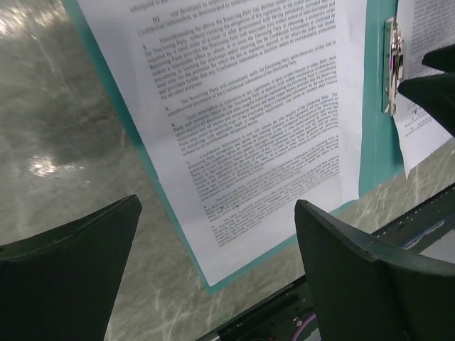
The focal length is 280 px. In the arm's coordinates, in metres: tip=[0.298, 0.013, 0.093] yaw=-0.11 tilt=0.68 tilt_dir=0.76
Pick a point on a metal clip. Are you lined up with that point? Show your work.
Metal clip: pixel (394, 40)
Spot straight below the gripper: (170, 159)
Error right in the picture ~ 0.235 m
Error up in the picture ~ 0.094 m
Picture right, in the arm's axes = (cos(yaw), sin(yaw)) = (cos(-0.11), sin(-0.11)) = (0.994, -0.110)
Picture up, in the arm's axes = (-sin(yaw), cos(yaw)) = (0.110, 0.994)
Move = error right * picture right + error up * picture up = 0.235 * (0.994, -0.110) + 0.094 * (0.110, 0.994) = (0.244, 0.068) m
Target = tip + move = (0.298, 0.013) + (0.244, 0.068) = (0.542, 0.081) m
Distance to move = sqrt(0.244**2 + 0.068**2) = 0.253 m
Lined up (within 0.02 m)? 0.253 >= 0.02, so no
